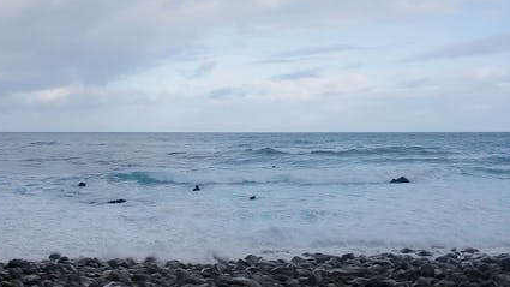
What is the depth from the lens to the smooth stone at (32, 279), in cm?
860.5
